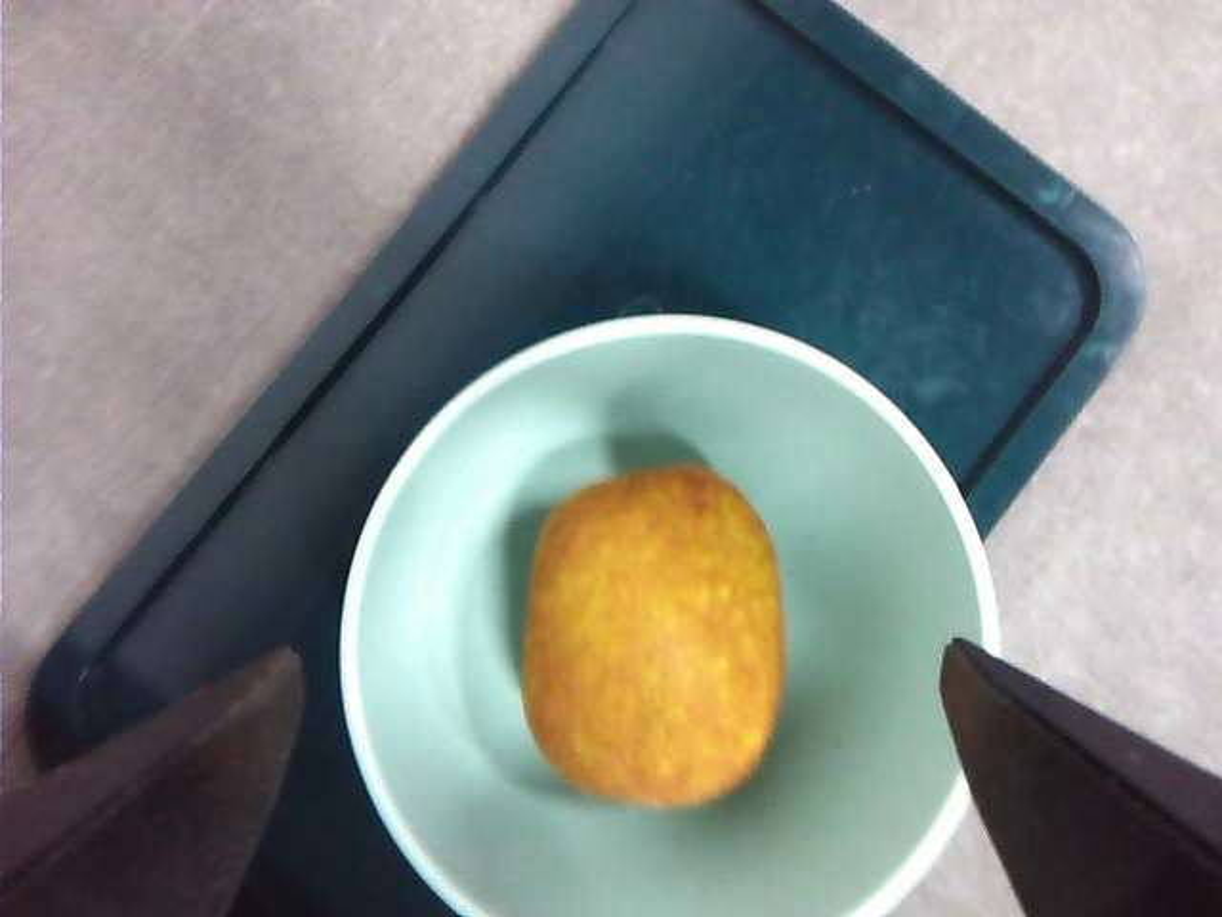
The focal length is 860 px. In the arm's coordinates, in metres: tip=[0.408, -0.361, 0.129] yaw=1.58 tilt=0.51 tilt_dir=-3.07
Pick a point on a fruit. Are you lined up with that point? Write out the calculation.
Fruit: pixel (655, 639)
Where the gripper would land: (639, 646)
Offset right in the picture ≈ 0.004 m
Offset up in the picture ≈ 0.001 m
Picture right, in the arm's axes = (cos(yaw), sin(yaw)) = (cos(1.58), sin(1.58)) = (-0.009, 1.000)
Picture up, in the arm's axes = (-sin(yaw), cos(yaw)) = (-1.000, -0.009)
Move = offset right × picture right + offset up × picture up = 0.004 × (-0.009, 1.000) + 0.001 × (-1.000, -0.009) = (-0.001, 0.004) m
Goal = tip + move = (0.408, -0.361) + (-0.001, 0.004) = (0.407, -0.357) m
Distance to move = √((-0.001)² + 0.004²) = 0.004 m
Lined up (within 0.02 m)? 0.004 < 0.02, so yes
